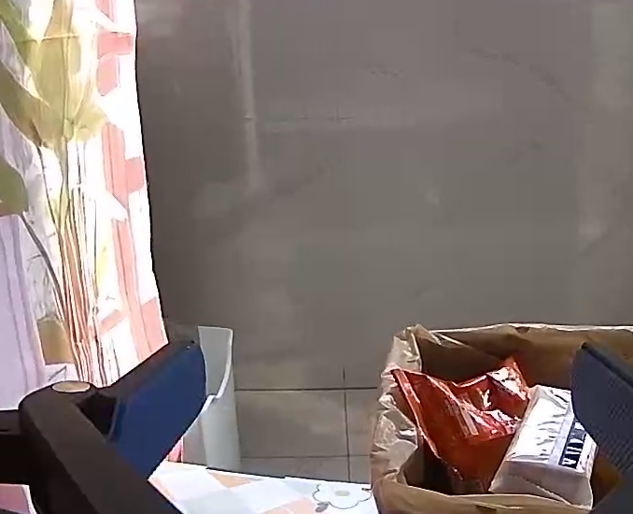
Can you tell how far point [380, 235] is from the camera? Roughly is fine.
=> 159cm
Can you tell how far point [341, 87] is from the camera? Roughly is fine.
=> 148cm
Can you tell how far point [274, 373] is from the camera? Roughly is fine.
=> 173cm
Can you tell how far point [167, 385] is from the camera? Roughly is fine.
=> 13cm
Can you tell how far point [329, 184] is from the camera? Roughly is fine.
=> 156cm
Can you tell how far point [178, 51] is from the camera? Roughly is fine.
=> 146cm
